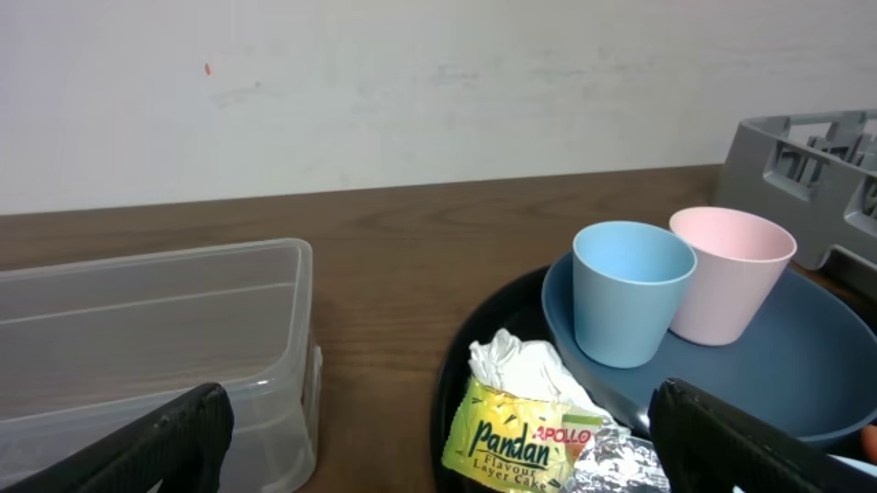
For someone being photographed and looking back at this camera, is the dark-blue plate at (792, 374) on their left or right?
left
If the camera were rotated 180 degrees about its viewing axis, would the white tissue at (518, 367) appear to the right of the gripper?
no
